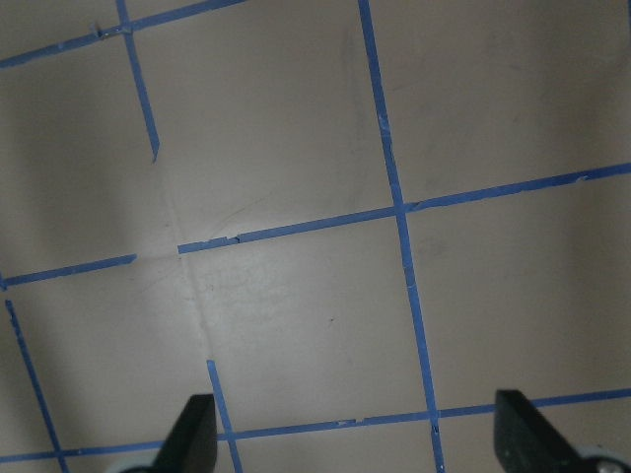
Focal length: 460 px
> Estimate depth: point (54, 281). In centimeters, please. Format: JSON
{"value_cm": 54.9}
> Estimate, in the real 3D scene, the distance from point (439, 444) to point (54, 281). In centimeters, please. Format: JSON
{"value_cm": 49.3}
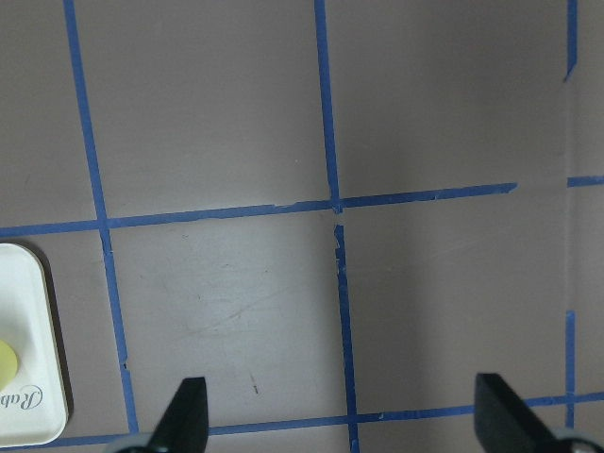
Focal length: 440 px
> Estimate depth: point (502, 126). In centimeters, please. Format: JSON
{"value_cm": 43.9}
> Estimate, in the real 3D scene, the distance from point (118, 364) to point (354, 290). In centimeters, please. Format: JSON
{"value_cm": 26.7}
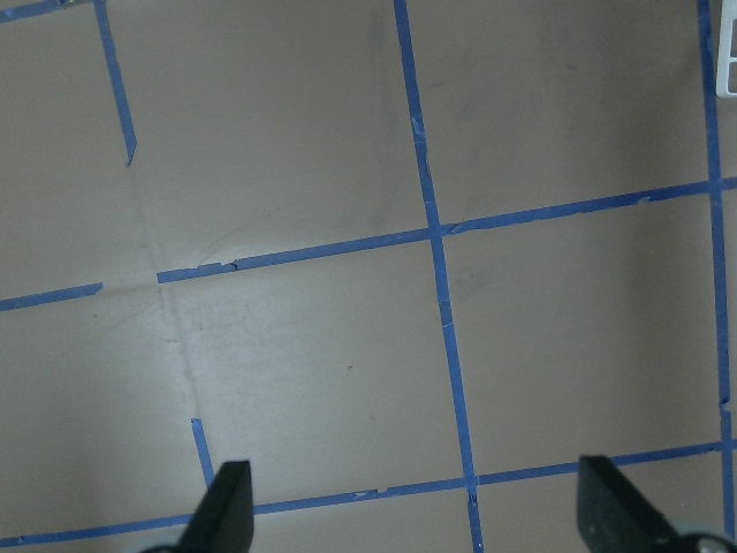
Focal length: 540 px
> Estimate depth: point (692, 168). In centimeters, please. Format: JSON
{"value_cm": 44.6}
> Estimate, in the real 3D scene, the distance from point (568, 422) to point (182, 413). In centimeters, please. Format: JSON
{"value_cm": 36.0}
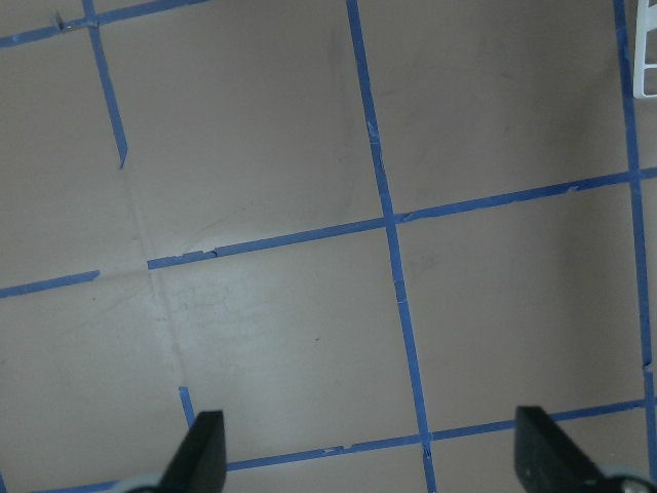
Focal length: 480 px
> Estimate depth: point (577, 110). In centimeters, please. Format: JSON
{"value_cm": 44.7}
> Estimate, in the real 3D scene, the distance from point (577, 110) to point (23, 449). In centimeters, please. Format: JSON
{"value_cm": 68.7}
